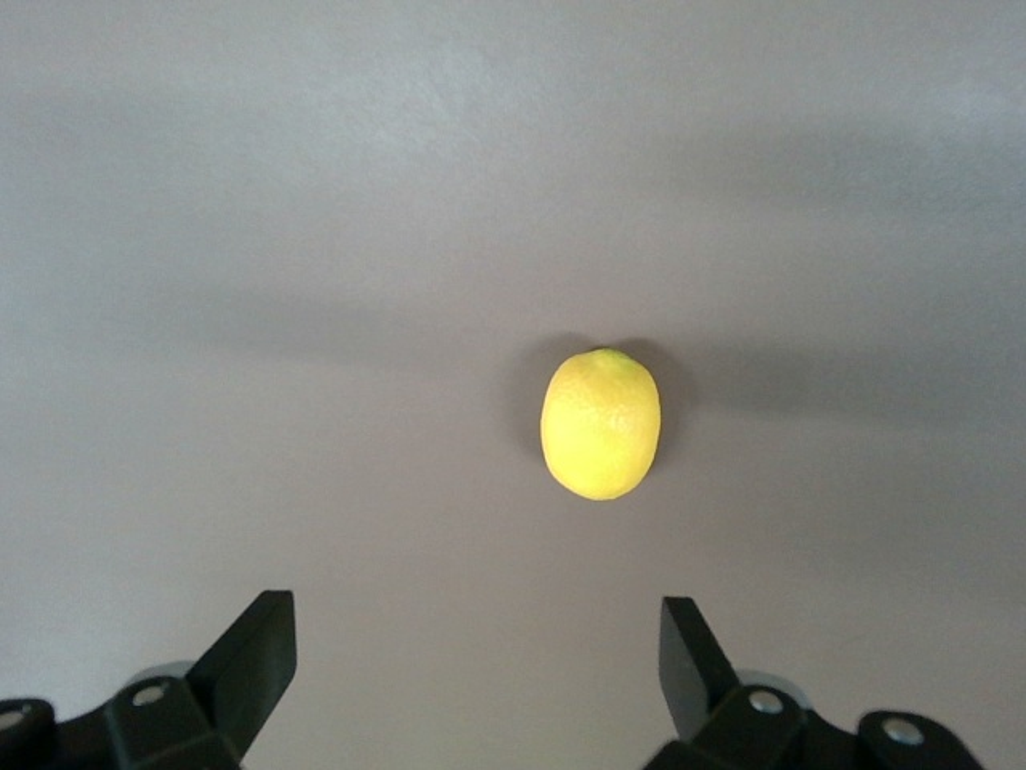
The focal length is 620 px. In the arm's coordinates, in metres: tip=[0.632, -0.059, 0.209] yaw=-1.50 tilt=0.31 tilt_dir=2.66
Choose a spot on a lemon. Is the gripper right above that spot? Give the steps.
Lemon: pixel (600, 413)
Spot straight below the gripper: (551, 399)
Offset right in the image ≈ 0.025 m
Offset up in the image ≈ -0.002 m
Image right, in the arm's axes = (cos(yaw), sin(yaw)) = (cos(-1.50), sin(-1.50)) = (0.071, -0.997)
Image up, in the arm's axes = (-sin(yaw), cos(yaw)) = (0.997, 0.071)
Move = offset right * image right + offset up * image up = 0.025 * (0.071, -0.997) + (-0.002) * (0.997, 0.071) = (0.000, -0.025) m
New position = tip + move = (0.632, -0.059) + (0.000, -0.025) = (0.632, -0.084) m
Distance to move = sqrt(0.000^2 + (-0.025)^2) = 0.025 m
Lined up (within 0.02 m)? 0.025 >= 0.02, so no
